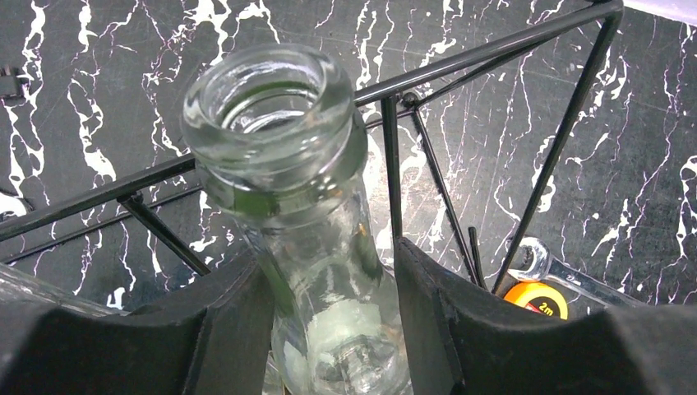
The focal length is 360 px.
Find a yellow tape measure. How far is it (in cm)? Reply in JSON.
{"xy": [536, 296], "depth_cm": 31.8}
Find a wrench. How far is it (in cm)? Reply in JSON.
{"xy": [547, 267], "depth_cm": 33.0}
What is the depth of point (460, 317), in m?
0.069
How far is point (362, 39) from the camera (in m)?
0.300
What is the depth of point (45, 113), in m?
0.277
